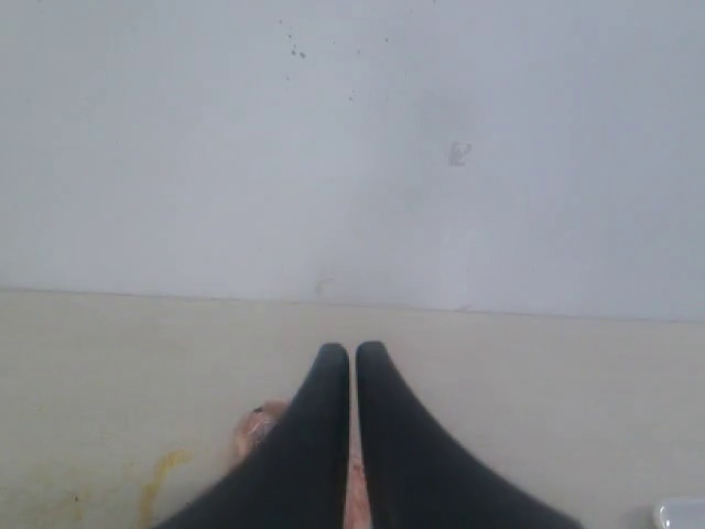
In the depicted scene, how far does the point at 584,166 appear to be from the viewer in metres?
0.63

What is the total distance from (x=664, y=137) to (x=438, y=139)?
257 mm

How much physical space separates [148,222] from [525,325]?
1.667 ft

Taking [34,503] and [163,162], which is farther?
[163,162]

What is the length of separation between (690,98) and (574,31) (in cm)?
16.3

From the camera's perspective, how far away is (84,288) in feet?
2.16

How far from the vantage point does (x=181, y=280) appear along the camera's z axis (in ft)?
2.20

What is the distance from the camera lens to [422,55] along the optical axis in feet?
1.80

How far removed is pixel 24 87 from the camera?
0.53 m

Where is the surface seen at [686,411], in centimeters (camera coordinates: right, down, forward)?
(40.1, 20.5, 65.3)

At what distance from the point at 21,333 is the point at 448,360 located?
1.578ft

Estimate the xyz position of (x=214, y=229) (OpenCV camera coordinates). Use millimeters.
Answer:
(-159, -12, 635)

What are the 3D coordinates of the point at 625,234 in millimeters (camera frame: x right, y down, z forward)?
(344, -7, 685)

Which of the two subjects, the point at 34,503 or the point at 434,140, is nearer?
the point at 34,503

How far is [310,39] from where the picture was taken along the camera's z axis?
20.89 inches

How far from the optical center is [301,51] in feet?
1.76

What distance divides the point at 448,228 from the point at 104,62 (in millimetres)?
414

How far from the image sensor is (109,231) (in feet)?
2.04

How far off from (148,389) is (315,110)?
1.085ft

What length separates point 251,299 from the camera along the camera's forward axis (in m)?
0.69
